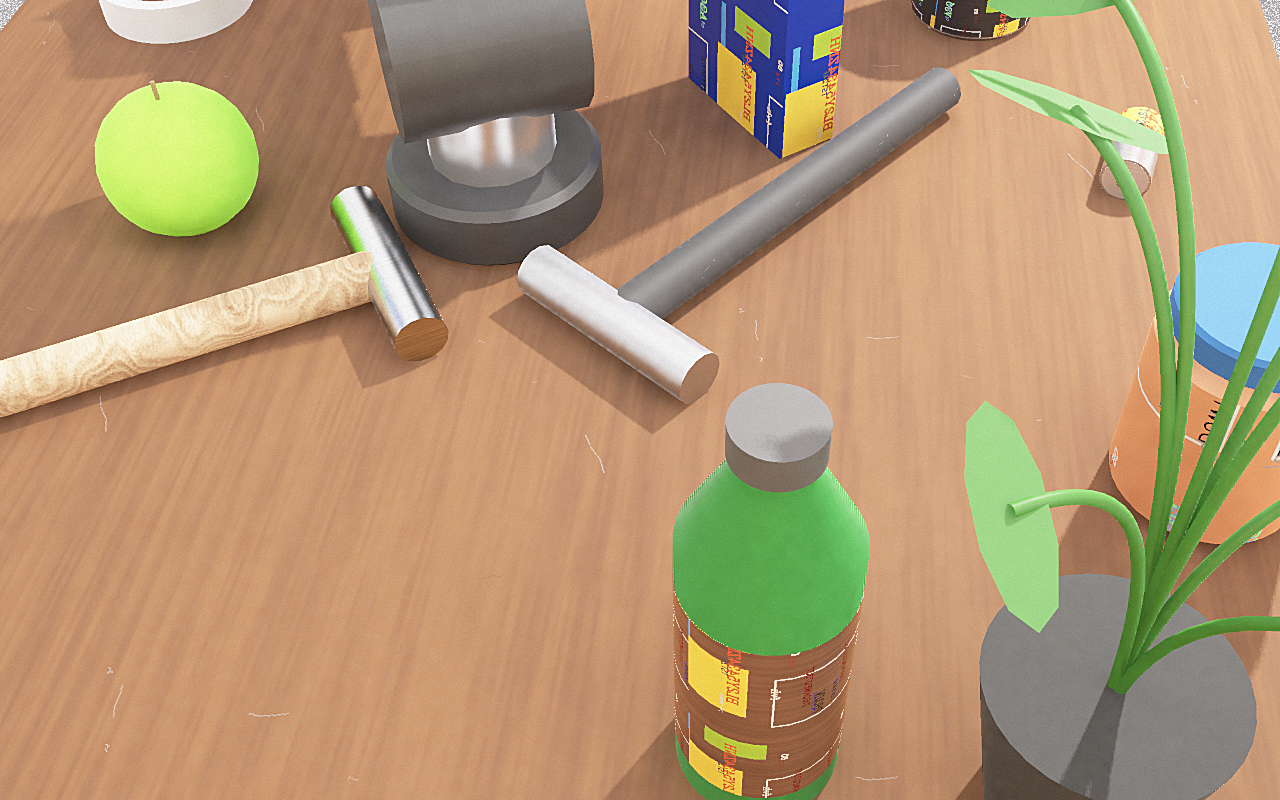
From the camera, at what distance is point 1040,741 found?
427 mm

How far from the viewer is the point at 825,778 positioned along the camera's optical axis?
0.497 metres

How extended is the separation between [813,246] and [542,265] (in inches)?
5.67

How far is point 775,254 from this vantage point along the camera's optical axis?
0.704m

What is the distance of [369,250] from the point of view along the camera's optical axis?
676mm

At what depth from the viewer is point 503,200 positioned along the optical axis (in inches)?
26.94

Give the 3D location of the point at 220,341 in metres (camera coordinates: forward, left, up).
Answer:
(0.654, 0.200, 0.028)

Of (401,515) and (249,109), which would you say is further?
(249,109)

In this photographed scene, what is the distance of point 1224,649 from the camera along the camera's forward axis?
1.469ft

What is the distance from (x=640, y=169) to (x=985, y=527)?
459 millimetres

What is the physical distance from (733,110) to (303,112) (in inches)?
9.86

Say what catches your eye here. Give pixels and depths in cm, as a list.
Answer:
- bottle (766, 605): 40.2 cm

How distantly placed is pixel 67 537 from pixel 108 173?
19.5 centimetres

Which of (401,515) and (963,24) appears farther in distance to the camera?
(963,24)

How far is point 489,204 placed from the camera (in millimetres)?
682

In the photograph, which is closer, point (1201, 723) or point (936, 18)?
point (1201, 723)

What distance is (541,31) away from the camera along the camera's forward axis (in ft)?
2.068

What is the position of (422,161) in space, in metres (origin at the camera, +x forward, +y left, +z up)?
(0.708, 0.112, 0.123)
